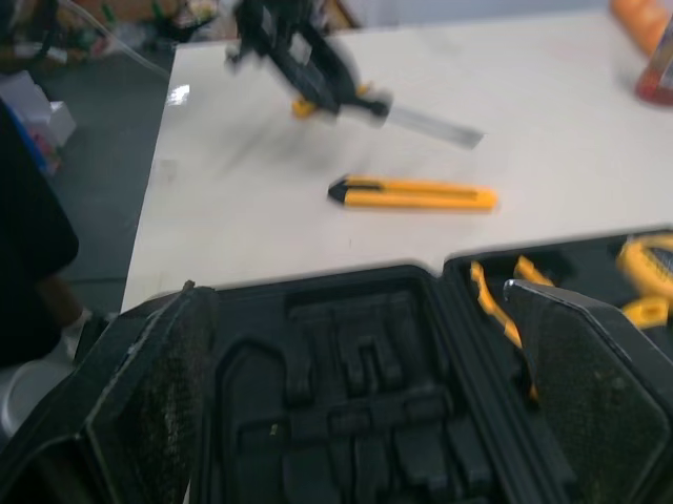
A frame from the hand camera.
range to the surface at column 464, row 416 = 0.207 m
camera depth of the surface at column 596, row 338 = 0.067 m
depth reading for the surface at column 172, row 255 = 0.318 m
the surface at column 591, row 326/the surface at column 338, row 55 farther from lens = The surface at column 338, row 55
